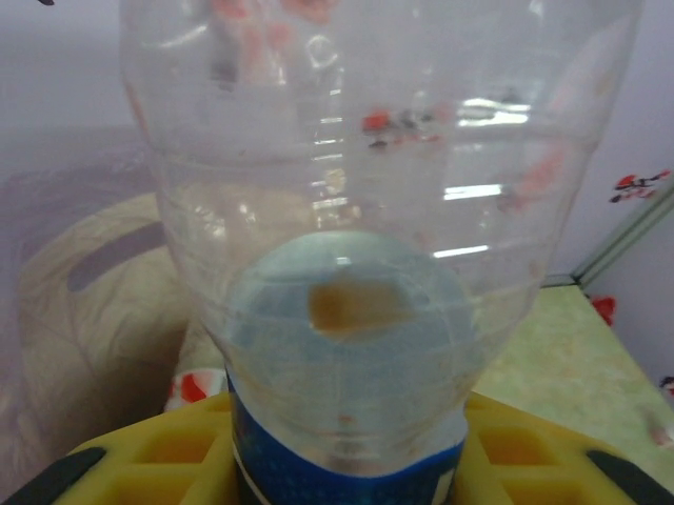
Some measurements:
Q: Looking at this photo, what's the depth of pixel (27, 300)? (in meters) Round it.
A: Roughly 0.25 meters.
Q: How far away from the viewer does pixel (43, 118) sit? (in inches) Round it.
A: About 14 inches.
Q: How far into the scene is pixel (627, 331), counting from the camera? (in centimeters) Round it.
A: Roughly 80 centimeters.
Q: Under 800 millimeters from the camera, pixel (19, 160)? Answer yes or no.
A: Yes
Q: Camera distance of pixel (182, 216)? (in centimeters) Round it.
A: It's roughly 22 centimeters from the lens.
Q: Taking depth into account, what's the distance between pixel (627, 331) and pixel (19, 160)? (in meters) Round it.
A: Somewhere around 0.99 meters.
